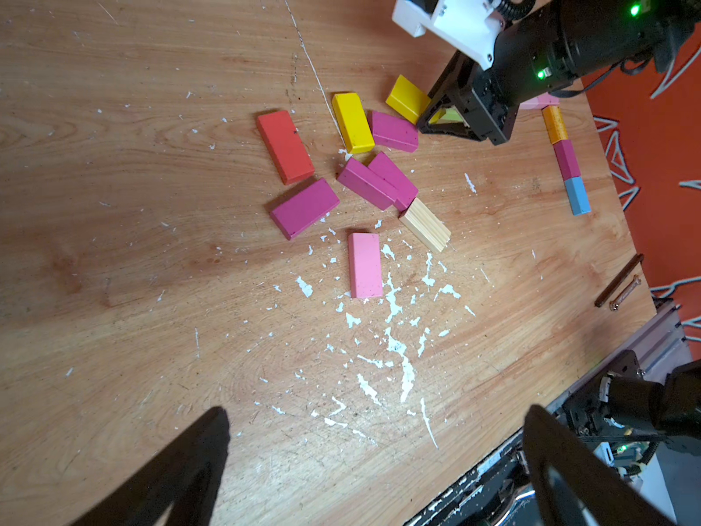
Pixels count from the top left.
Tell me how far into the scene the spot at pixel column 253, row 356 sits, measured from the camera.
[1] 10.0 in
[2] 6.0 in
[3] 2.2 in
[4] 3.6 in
1
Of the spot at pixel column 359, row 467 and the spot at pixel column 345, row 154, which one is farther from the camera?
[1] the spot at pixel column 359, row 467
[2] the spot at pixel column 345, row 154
2
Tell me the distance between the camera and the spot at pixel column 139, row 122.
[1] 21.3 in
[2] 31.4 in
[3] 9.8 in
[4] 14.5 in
3
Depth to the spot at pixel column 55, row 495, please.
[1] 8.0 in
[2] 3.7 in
1
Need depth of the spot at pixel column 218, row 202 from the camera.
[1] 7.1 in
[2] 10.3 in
2
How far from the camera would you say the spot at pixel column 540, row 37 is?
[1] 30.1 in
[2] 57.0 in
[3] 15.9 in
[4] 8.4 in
4
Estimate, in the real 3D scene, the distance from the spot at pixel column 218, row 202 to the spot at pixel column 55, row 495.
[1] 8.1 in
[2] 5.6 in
1
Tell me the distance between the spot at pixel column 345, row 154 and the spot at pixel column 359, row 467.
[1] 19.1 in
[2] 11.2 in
2
